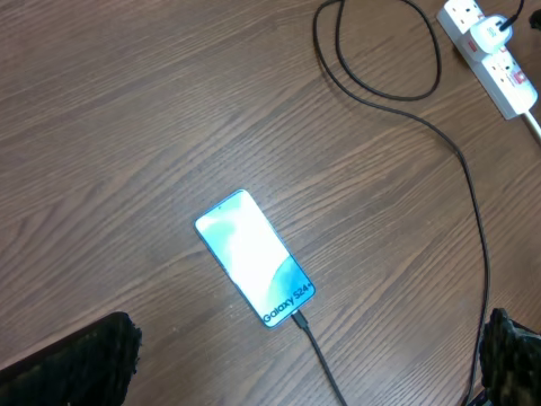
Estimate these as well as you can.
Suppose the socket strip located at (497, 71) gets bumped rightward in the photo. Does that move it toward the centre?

no

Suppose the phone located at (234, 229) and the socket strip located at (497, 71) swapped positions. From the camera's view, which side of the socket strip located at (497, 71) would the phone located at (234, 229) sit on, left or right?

right

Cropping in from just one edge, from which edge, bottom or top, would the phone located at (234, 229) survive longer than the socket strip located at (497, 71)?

top

